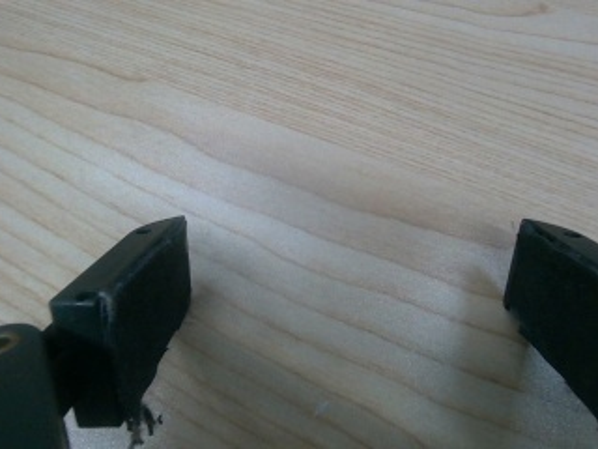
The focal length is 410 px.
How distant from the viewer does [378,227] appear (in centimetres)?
14.2

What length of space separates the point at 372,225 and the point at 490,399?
0.214ft

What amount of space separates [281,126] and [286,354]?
0.086 m

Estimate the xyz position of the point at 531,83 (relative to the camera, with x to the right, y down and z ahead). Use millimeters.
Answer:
(92, -56, 158)

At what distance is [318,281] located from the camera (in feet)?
0.450

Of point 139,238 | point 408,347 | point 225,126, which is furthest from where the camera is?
point 225,126

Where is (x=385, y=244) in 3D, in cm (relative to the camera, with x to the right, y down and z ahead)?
(3.0, 0.7, 14.0)

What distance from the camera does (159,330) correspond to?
88 mm

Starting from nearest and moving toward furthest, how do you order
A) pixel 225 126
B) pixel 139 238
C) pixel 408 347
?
1. pixel 139 238
2. pixel 408 347
3. pixel 225 126

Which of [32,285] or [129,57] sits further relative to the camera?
[129,57]

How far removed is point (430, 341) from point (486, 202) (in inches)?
2.08

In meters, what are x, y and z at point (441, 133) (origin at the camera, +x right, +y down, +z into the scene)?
(0.054, -0.035, 0.153)

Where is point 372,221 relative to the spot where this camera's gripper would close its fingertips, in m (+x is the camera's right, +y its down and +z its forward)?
(0.015, -0.007, 0.031)

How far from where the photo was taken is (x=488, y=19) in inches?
6.76

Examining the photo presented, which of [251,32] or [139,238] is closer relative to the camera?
[139,238]

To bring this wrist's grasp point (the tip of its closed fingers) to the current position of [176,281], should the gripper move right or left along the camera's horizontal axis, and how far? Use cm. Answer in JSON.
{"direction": "left", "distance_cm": 4.0}

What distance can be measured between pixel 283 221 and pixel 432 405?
76 millimetres

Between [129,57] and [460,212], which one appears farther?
[129,57]

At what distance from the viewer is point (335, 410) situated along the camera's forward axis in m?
0.124

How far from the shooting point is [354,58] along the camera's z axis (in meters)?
0.169

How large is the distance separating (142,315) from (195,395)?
0.060m

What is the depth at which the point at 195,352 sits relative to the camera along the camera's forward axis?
0.438 ft

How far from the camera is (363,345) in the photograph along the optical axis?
12.9 cm

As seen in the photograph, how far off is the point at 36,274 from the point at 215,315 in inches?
2.73

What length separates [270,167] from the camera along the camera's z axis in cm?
15.4

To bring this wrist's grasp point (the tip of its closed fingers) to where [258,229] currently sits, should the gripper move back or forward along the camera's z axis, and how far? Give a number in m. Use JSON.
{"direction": "forward", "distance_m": 0.034}

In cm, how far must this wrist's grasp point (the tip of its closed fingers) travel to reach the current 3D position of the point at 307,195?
4.1
